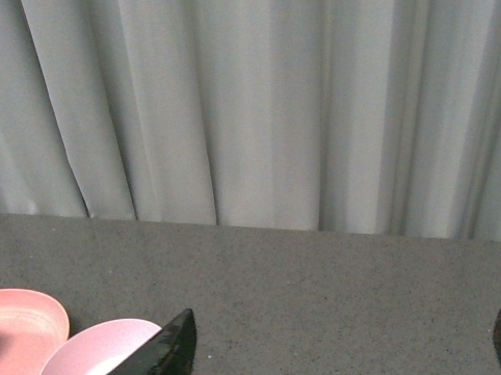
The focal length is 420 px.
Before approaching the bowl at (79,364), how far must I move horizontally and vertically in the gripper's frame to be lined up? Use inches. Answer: left by 9.2 and down by 10.2
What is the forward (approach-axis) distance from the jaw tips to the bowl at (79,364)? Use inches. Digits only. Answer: 8.4
